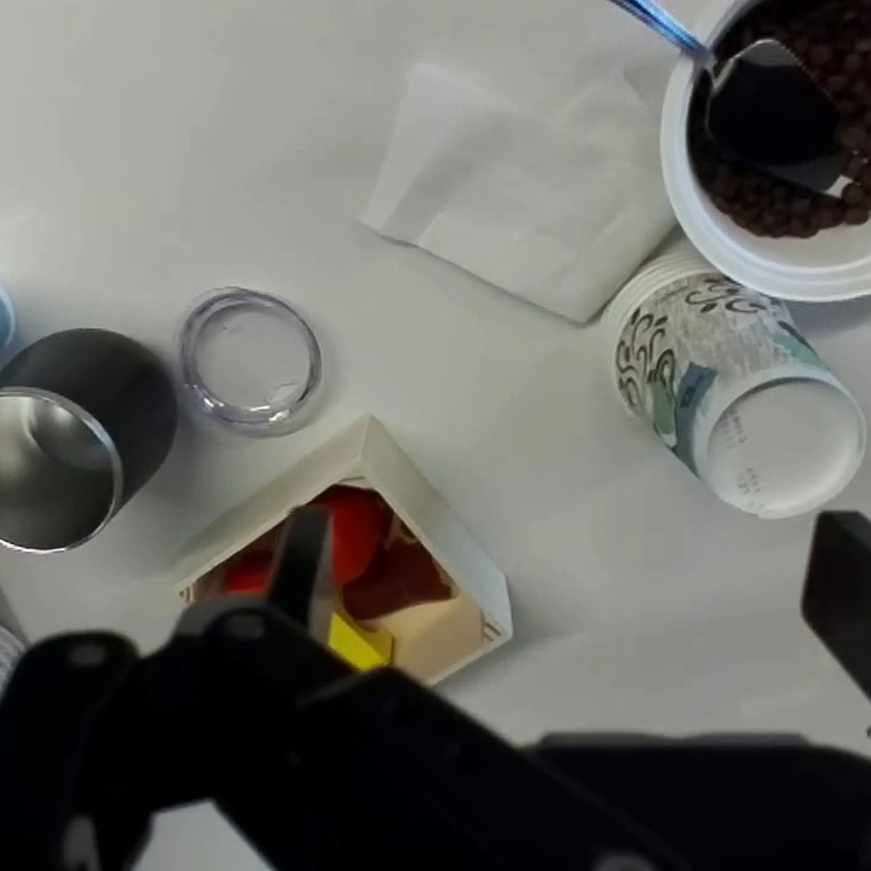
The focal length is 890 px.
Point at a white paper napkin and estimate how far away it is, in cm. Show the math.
Position in the image: (524, 195)
Opposite edges: (401, 110), (669, 229)
Span in pixels = √((669 - 401)² + (229 - 110)²) = 293 px
Physical span ≈ 14.2 cm
Distance = focal length · physical span / span in pixels = 890 · 14.2 / 293 = 43.1 cm
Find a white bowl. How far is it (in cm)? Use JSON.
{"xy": [842, 264], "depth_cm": 41.2}
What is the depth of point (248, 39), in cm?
42.5
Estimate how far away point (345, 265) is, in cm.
46.1
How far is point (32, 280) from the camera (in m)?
0.470
